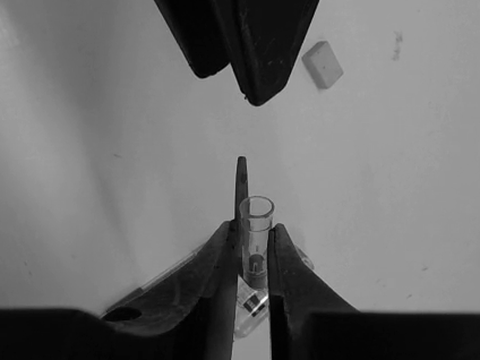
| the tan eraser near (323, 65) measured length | 4 cm |
